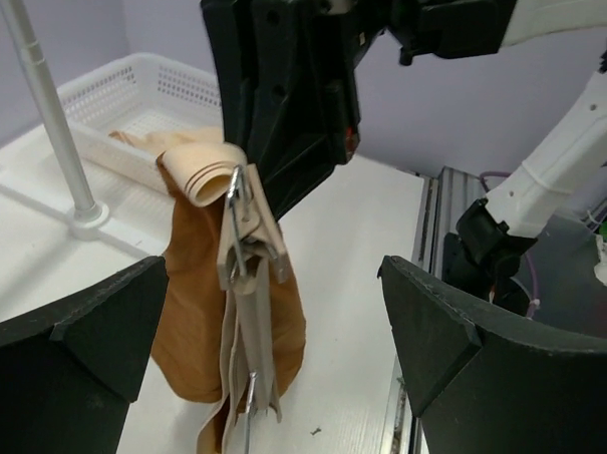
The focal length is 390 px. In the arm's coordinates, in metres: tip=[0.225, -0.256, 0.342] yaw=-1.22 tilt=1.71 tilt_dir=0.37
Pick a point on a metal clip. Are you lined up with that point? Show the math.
Metal clip: pixel (252, 245)
Where the gripper would land, going straight down: (273, 263)
Error right in the picture ~ -0.009 m
Error up in the picture ~ 0.014 m
Picture right, in the arm's axes = (cos(yaw), sin(yaw)) = (cos(-1.22), sin(-1.22)) = (0.344, -0.939)
Picture up, in the arm's axes = (-sin(yaw), cos(yaw)) = (0.939, 0.344)
Move = error right * picture right + error up * picture up = -0.009 * (0.344, -0.939) + 0.014 * (0.939, 0.344) = (0.010, 0.013) m
New position = tip + move = (0.225, -0.256) + (0.010, 0.013) = (0.235, -0.243) m
Distance to move = sqrt(0.010**2 + 0.013**2) = 0.016 m
Lined up (within 0.02 m)? 0.016 < 0.02, so yes
